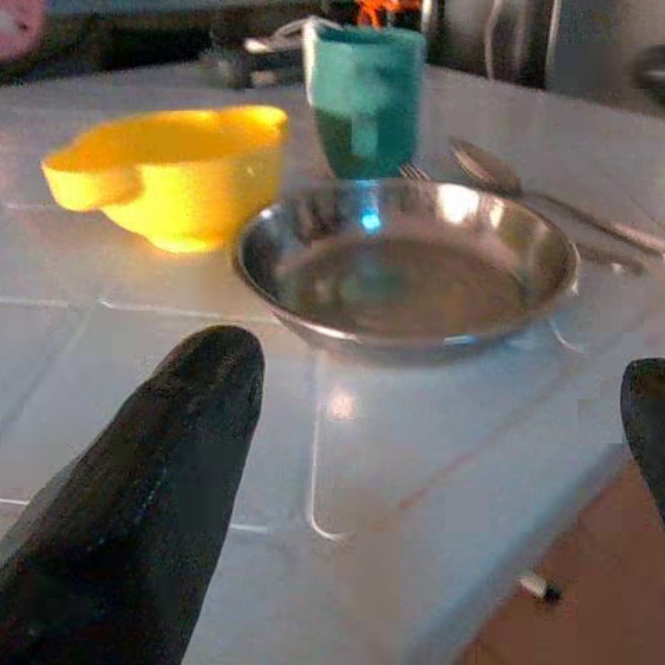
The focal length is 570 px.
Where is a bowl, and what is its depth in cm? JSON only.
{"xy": [172, 168], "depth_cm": 27.1}
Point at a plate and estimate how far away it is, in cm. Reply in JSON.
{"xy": [409, 270], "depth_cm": 30.3}
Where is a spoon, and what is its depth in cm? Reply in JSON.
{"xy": [486, 165], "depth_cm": 40.6}
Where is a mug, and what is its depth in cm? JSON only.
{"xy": [362, 97], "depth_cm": 35.2}
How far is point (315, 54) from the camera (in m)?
0.359
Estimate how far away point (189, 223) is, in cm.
29.3
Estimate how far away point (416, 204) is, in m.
0.333
